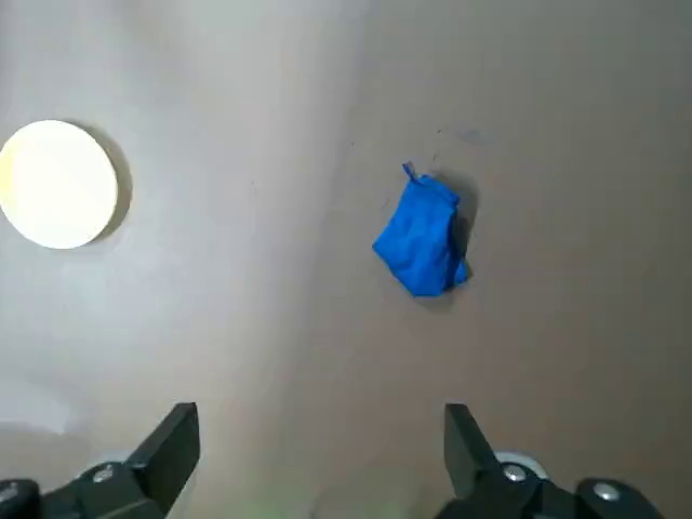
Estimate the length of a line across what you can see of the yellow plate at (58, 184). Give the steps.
True size ≈ 18.6 cm
Edge pixels: (58, 121), (58, 248)
Size in pixels = 248 - 121 = 127 px
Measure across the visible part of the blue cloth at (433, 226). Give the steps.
True size ≈ 15.0 cm
Edge pixels: (409, 290), (448, 188)
Size in pixels = √((448 - 409)² + (290 - 188)²) = 109 px
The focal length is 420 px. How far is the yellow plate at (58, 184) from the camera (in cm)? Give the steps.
Depth = focal length × true size / size in pixels = 420 × 18.6 / 127 = 61.5 cm
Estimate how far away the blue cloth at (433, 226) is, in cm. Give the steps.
Depth = focal length × true size / size in pixels = 420 × 15.0 / 109 = 57.8 cm
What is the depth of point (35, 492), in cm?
10.3
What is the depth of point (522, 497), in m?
0.09
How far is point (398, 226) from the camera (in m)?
0.59
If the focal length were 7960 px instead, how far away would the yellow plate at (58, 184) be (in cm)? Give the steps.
Depth = focal length × true size / size in pixels = 7960 × 18.6 / 127 = 1165.8 cm
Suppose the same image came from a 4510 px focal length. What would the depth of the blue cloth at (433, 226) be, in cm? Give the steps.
Depth = focal length × true size / size in pixels = 4510 × 15.0 / 109 = 620.6 cm
